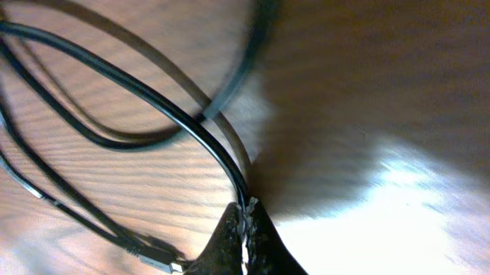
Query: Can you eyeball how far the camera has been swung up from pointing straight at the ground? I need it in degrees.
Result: 39°
